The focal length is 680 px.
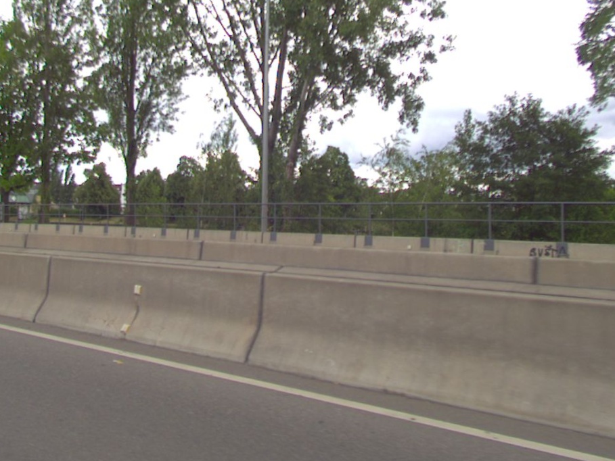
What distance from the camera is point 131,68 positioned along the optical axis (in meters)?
31.7

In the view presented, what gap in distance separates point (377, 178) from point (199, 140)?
422 inches

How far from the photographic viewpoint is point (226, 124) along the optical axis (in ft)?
113

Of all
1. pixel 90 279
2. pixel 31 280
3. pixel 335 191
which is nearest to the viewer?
pixel 90 279

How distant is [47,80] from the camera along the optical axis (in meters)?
36.2

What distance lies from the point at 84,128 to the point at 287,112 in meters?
18.1

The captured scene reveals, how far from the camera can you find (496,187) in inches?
1001

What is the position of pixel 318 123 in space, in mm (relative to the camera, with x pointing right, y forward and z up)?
(445, 30199, 4702)

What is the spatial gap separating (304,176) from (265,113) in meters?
4.82

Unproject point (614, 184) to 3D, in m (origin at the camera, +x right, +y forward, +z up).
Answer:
(10.45, 23.92, 1.57)

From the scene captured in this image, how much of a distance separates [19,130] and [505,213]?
93.2 ft

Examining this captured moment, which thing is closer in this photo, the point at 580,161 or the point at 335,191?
the point at 580,161

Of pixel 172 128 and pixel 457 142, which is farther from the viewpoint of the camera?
pixel 172 128

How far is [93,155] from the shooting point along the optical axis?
1623 inches

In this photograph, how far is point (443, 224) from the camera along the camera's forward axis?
28575 millimetres

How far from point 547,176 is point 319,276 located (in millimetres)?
20632

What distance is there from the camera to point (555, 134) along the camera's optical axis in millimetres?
25185

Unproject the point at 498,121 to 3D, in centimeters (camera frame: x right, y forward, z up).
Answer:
(716, 2594, 403)

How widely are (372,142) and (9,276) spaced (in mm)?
23176

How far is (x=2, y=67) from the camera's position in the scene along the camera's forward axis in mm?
34699

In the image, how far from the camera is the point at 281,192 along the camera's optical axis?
2688 centimetres

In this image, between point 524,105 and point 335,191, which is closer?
point 524,105

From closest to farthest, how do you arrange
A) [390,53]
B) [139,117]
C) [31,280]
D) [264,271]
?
[264,271] < [31,280] < [390,53] < [139,117]
